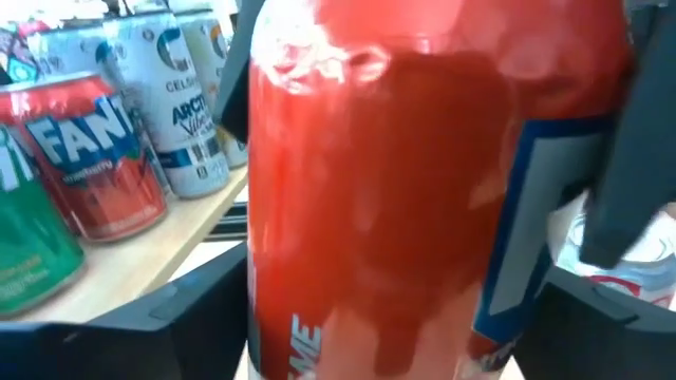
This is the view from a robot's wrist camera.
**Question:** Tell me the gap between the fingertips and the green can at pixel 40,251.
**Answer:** about 0.21 meters

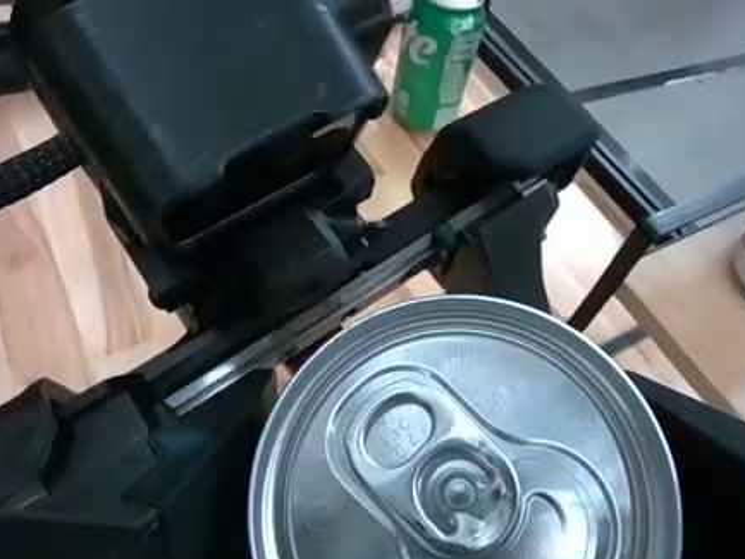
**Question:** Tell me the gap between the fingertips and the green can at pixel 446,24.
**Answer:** about 0.40 meters

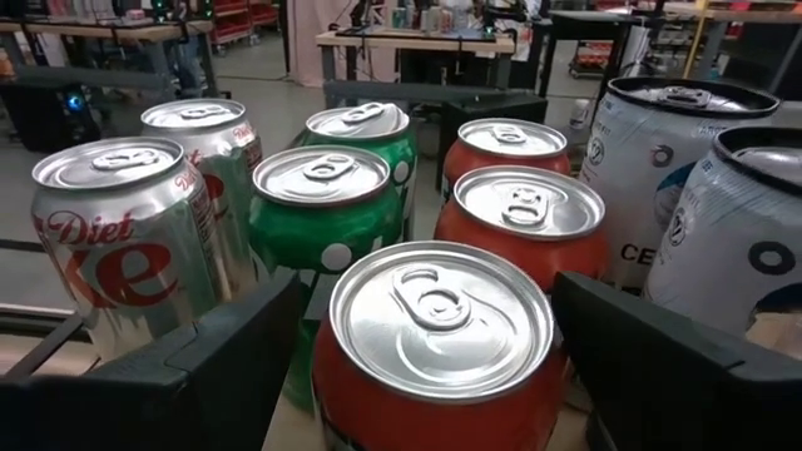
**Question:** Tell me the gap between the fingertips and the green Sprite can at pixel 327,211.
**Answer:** about 0.06 meters

